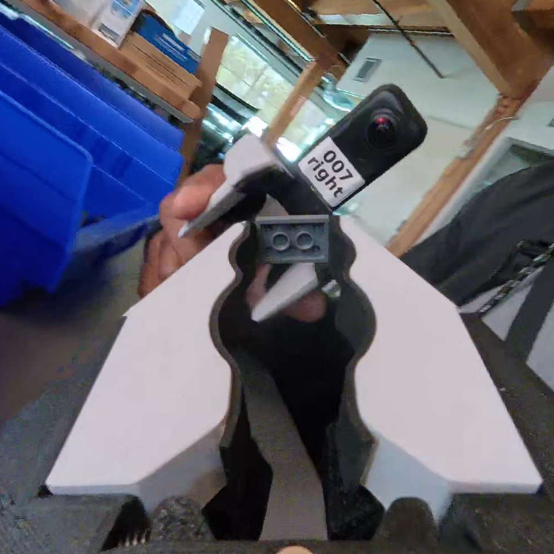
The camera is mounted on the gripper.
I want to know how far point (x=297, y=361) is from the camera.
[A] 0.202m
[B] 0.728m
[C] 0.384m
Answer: C
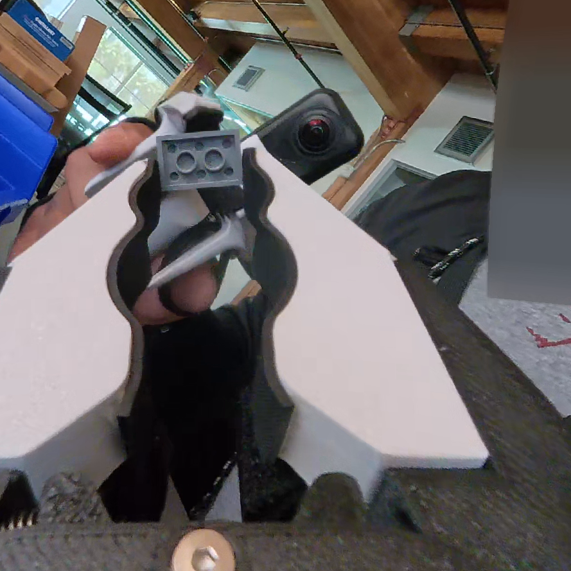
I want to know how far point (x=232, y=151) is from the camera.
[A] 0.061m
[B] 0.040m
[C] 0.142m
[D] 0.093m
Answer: C
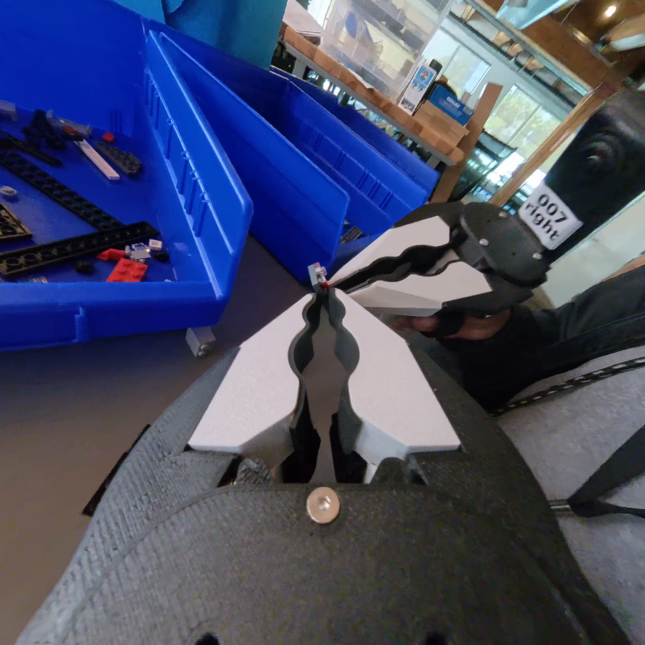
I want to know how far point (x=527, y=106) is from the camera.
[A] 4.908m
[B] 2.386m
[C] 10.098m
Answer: A
